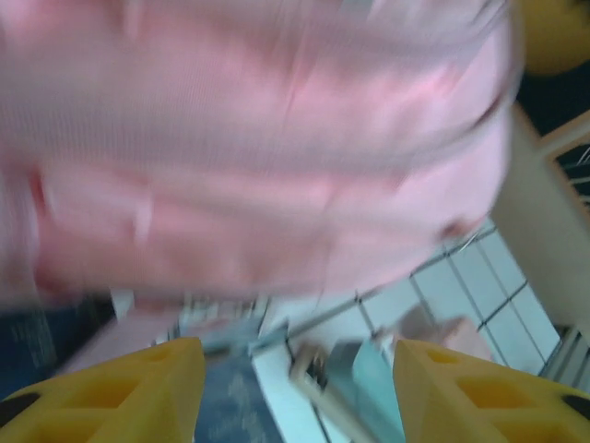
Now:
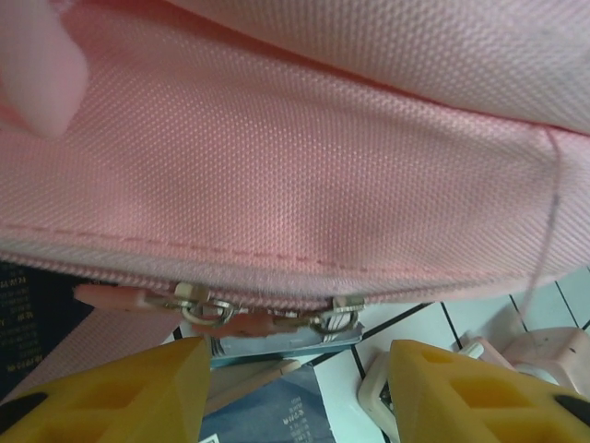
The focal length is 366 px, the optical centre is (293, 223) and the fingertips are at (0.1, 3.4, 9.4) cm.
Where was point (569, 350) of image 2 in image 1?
[453, 333]
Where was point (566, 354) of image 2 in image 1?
[450, 336]
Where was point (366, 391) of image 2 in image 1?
[295, 371]
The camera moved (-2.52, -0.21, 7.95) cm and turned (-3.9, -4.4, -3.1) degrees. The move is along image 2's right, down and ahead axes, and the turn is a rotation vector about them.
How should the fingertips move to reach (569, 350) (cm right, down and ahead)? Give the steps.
Match in image 1: (453, 333)
Lens distortion: small
Corrected for the turn = (453, 333) rotated by (3.9, 4.4, 3.1) degrees = (478, 319)
Shift in x = 478 − 569 = -91 px
Pixels from centre = 478 − 293 = 185 px
Depth = (focal length × move right − pixels from centre × move ahead) / shift = (366 × (-2.52) − 185 × 7.95) / (-91) = (-922.32 − 1470.75) / (-91) = -2393.07 / (-91) = 26.3 cm
Right of the camera ≈ 20.1 cm
Down from the camera ≈ 9.2 cm
Offset = (right, down, depth) − fingertips = (20.1, 9.2, 26.3) − (0.1, 3.4, 9.4) = (20.0, 5.8, 16.9) cm
Is that point where the fingertips would close? no
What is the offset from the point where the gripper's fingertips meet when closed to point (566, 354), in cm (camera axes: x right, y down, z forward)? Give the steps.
Match in image 1: (450, 336)
Lens distortion: small
Corrected for the turn = (450, 336) rotated by (3.9, 4.4, 3.1) degrees = (475, 322)
Shift in x = 475 − 566 = -91 px
Pixels from centre = 475 − 293 = 182 px
Depth = (focal length × move right − pixels from centre × move ahead) / shift = (366 × (-2.52) − 182 × 7.95) / (-91) = (-922.32 − 1446.9) / (-91) = -2369.22 / (-91) = 26.0 cm
Right of the camera ≈ 19.7 cm
Down from the camera ≈ 9.4 cm
Offset = (right, down, depth) − fingertips = (19.7, 9.4, 26.0) − (0.1, 3.4, 9.4) = (19.6, 6.0, 16.6) cm
Is that point where the fingertips would close? no
